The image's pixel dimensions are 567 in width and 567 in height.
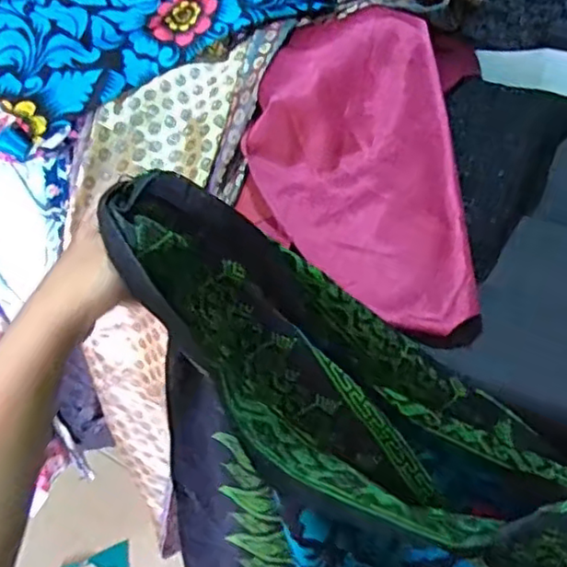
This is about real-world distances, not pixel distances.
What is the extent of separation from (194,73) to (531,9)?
554 mm

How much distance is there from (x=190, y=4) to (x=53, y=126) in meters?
0.224

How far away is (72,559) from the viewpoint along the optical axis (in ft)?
4.629

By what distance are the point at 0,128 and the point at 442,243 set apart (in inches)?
19.29

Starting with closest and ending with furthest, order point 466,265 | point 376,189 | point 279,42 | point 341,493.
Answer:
point 341,493, point 466,265, point 376,189, point 279,42

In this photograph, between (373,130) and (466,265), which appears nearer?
(466,265)

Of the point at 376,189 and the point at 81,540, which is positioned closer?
the point at 376,189

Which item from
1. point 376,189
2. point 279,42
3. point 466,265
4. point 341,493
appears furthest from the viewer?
point 279,42

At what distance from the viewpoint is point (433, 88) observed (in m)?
0.765

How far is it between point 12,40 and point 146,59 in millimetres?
147

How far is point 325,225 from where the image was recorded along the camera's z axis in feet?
2.224

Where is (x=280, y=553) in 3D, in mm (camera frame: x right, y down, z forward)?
(-3, 251, 617)

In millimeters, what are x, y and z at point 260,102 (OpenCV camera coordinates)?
(-26, -206, 729)

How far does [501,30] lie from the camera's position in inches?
39.76

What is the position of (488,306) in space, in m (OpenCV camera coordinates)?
(0.251, 0.027, 0.793)

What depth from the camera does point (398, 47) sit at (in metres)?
0.795

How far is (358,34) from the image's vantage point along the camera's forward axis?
2.629 feet

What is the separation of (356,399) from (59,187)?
452 mm

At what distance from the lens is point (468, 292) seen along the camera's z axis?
23.73 inches

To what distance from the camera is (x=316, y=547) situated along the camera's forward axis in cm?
54.1

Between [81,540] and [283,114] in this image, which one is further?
[81,540]

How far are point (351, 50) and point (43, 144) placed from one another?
381mm

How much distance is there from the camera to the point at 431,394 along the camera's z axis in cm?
53.3
